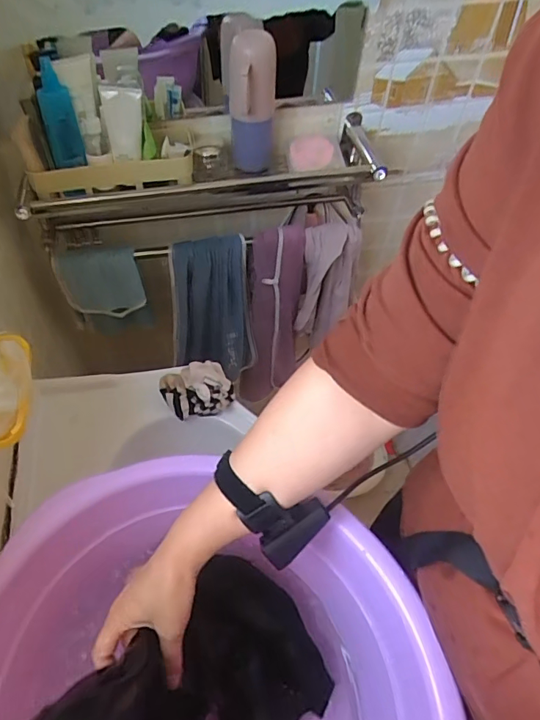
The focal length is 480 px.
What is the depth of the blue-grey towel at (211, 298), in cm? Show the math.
Opposite edges: (222, 235), (233, 381)
True size ≈ 29.0 cm
Size in pixels = sqrt((233 - 222)^2 + (381 - 235)^2) = 146 px
Depth = focal length * true size / size in pixels = 480 * 29.0 / 146 = 95.3 cm
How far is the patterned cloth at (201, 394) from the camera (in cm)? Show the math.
Opposite edges: (168, 407), (229, 379)
True size ≈ 10.5 cm
Size in pixels = sqrt((229 - 168)^2 + (407 - 379)^2) = 67 px
Depth = focal length * true size / size in pixels = 480 * 10.5 / 67 = 75.2 cm
